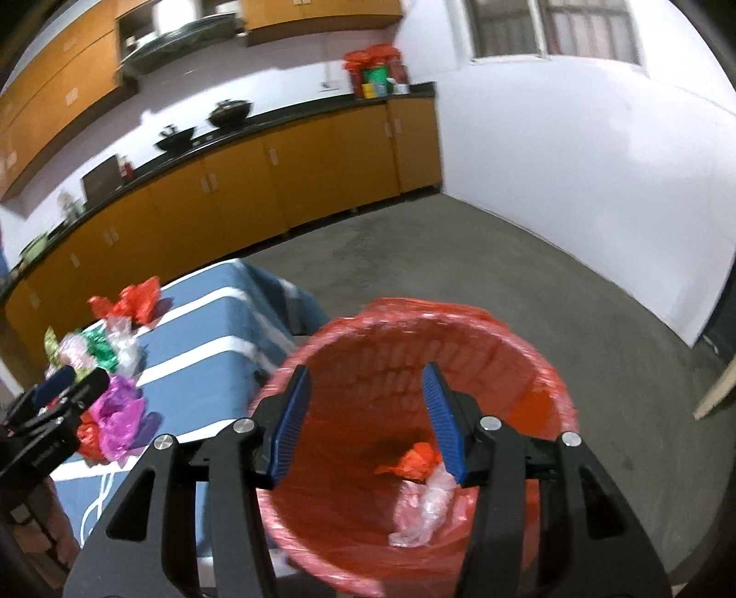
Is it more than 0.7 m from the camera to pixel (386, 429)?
no
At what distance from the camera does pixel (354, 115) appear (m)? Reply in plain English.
The depth is 1.47 m.
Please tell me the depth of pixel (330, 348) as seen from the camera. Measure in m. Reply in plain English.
Somewhere near 0.29 m.
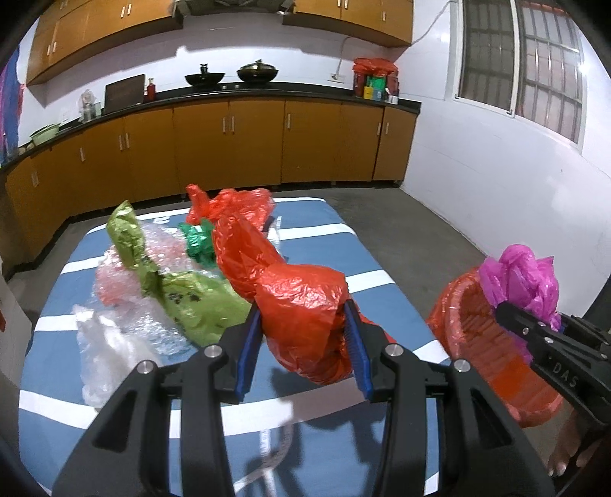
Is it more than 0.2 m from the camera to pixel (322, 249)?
yes
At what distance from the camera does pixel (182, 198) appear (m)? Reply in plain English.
The depth is 1.54 m.
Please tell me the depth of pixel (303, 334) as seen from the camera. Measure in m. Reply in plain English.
Somewhere near 0.10 m.
